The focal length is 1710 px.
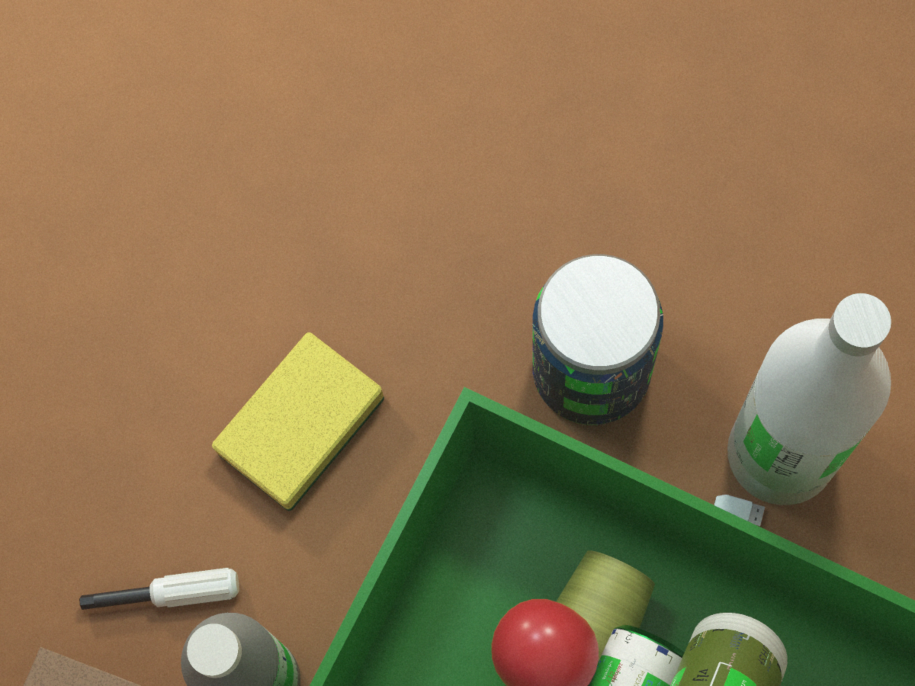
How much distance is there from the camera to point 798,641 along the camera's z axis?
3.775 feet

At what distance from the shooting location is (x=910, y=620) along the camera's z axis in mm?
1061

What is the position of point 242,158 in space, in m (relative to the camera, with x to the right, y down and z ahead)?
(-0.161, -0.137, 1.274)

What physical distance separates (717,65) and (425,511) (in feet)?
1.37

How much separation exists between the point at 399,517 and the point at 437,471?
0.04 meters

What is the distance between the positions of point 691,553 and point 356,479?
0.783 ft

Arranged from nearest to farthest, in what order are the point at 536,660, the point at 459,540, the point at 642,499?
the point at 536,660, the point at 642,499, the point at 459,540

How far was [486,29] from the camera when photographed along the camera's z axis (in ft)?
4.26

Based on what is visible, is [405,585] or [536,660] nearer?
[536,660]

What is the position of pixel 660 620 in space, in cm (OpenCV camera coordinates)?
(13.8, 18.9, 115.8)

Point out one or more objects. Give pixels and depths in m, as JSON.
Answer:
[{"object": "screwdriver", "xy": [172, 591], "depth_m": 1.161}]

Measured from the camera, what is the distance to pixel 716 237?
124.1 centimetres

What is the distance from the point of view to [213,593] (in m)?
1.16

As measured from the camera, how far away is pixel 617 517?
118.0 cm

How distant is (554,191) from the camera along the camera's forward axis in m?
1.26

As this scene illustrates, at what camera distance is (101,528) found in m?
1.20

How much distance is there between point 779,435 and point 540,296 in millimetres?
176

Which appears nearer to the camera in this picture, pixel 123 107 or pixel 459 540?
pixel 459 540
